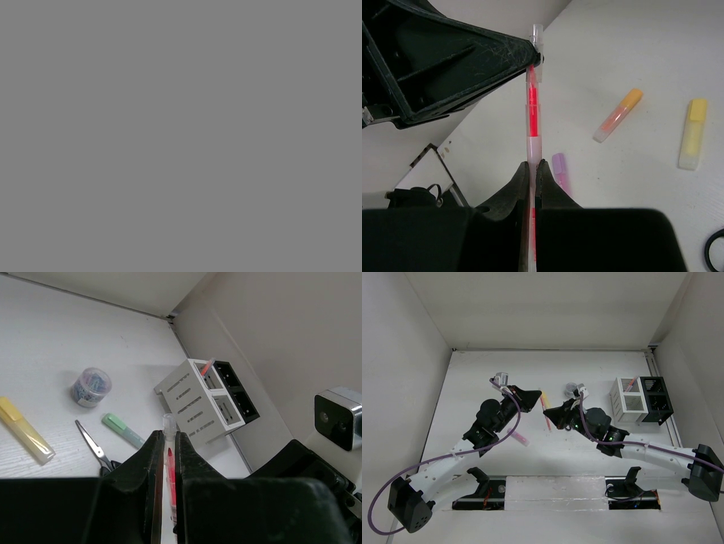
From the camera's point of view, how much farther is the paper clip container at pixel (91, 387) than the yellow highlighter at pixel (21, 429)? 8.3 centimetres
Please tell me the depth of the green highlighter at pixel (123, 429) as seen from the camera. 46.7 centimetres
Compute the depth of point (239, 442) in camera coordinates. 82.5 centimetres
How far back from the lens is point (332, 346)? 64.3 centimetres
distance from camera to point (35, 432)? 35.5 centimetres
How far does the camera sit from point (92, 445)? 41.8 centimetres
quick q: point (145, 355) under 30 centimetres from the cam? nope
